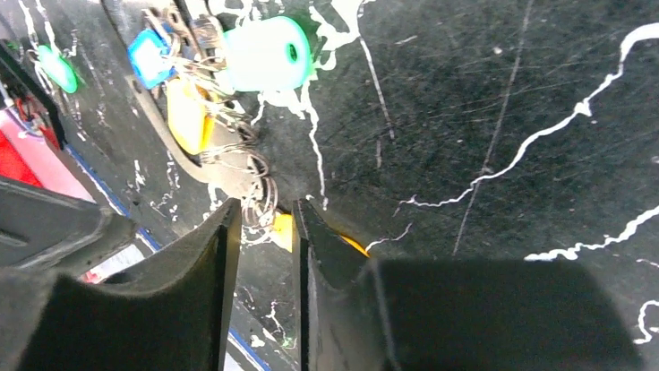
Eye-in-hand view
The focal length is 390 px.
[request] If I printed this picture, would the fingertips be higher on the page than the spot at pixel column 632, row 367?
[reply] Yes.
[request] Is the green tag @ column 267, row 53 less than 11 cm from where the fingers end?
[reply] yes
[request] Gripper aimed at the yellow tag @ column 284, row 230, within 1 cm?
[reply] no
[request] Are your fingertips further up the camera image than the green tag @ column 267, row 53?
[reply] No.
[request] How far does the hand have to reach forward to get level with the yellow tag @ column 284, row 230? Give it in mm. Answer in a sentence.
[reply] The fingertips would draw level with the yellow tag @ column 284, row 230 after a forward move of 9 mm.
